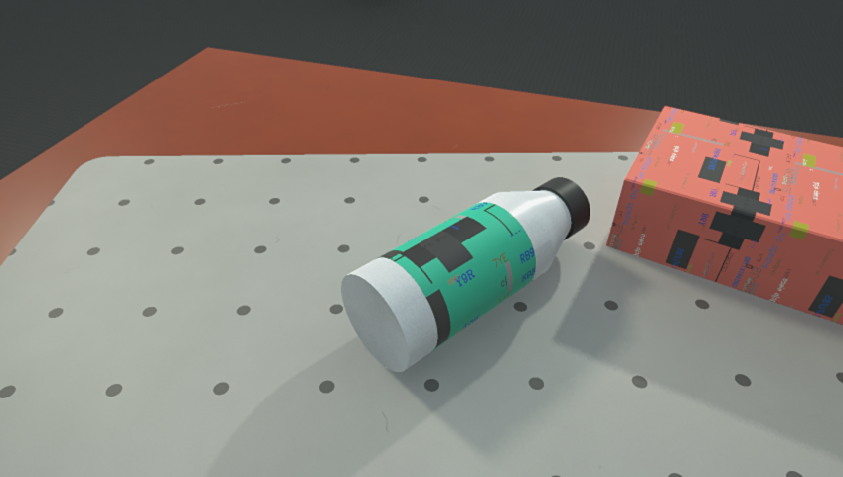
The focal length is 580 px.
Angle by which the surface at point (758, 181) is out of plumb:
90°
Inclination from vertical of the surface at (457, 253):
69°
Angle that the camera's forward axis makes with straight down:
50°
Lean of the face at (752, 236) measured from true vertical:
0°
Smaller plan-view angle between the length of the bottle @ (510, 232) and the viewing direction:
49°
